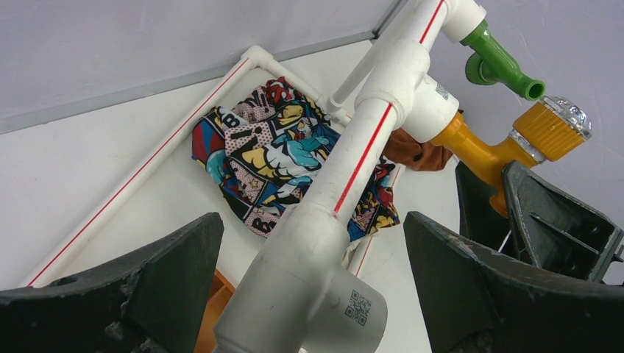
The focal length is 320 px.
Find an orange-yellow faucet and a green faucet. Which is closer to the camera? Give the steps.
Orange-yellow faucet: pixel (551, 130), depth: about 21.4 cm
Green faucet: pixel (492, 68), depth: about 31.7 cm
Depths: 21.4 < 31.7
Answer: orange-yellow faucet
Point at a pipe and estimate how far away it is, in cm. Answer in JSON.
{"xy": [46, 272], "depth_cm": 38.7}
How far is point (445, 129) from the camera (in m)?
0.211
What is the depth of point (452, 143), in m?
0.217
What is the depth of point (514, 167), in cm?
21.0
